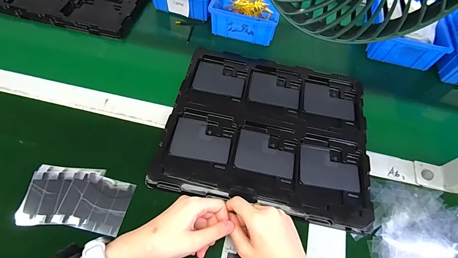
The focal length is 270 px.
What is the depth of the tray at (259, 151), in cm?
43.7
